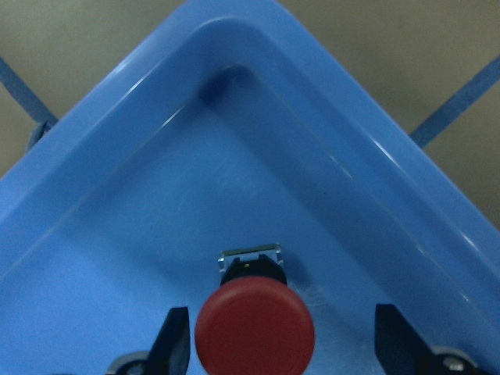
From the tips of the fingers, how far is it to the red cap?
3.0 centimeters

